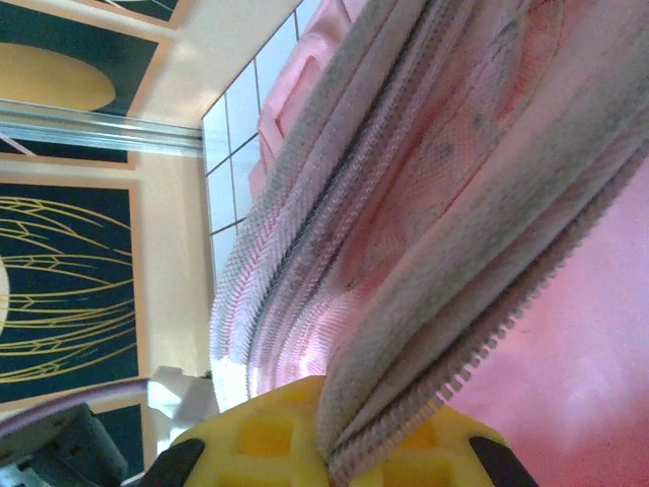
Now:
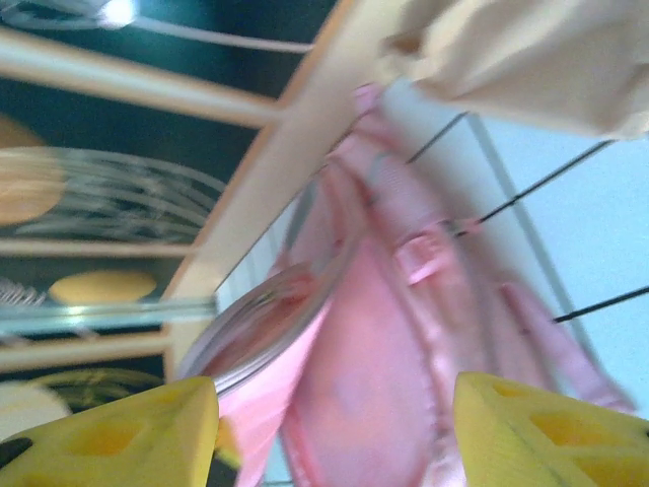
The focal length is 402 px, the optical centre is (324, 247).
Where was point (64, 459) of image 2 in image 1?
on the gripper
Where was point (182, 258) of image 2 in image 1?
[154, 44]
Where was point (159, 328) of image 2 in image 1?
[123, 157]
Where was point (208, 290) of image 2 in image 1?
[192, 114]
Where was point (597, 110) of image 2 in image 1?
out of view
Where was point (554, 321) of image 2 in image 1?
out of view
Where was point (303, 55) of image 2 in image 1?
out of view
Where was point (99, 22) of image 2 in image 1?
out of view
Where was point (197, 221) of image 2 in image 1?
out of view
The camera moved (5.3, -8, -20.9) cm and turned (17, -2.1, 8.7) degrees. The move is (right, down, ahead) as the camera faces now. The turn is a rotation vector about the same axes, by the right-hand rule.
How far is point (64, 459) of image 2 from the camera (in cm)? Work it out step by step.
In image 1: it moves with the camera, so can't triangulate
Estimated depth ~ 5.9 cm
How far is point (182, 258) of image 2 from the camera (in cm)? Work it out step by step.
In image 1: (154, 44)
Lens distortion: small
Without the rotation = (154, 44) rotated by (-17, 2.1, -8.7) degrees = (168, 202)
Parallax in y = 202 - 258 = -56 px
Pixels from centre = 202 - 247 = -45 px
Depth = (focal length * move down - pixels from centre * move ahead) / parallax = (402 * (-8) - (-45) * (-20.9)) / (-56) = (-3216 - 940.5) / (-56) = -4156.5 / (-56) = 74.2 cm
